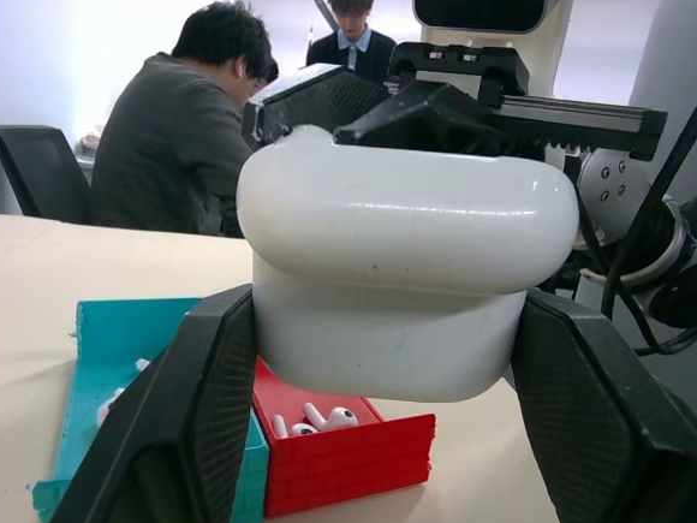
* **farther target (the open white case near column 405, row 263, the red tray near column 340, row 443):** The red tray.
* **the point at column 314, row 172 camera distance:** 75mm.
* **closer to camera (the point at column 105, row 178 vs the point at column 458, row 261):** The point at column 458, row 261.
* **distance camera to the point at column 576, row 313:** 79mm.
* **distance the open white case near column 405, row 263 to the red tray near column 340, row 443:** 150mm.
